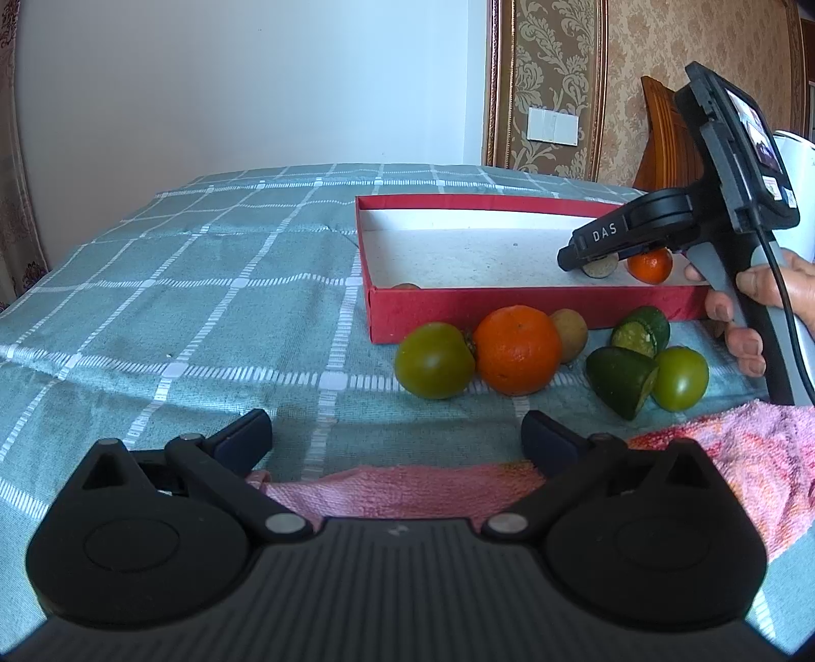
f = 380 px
Question: What is the direct line distance between the teal checked cloth at (179, 306) and the brown fruit at (569, 329)?
Answer: 0.25 meters

Question: what is distance of the wooden chair to the camera
Answer: 0.88 meters

Question: Looking at the green tomato, how wide is it?
Answer: 0.03 meters

Question: Find the distance between the teal checked cloth and the camera.
Answer: 0.24 meters

Question: Between the green tomato and the red shallow box, which is further from where the shot was taken?
Answer: The red shallow box

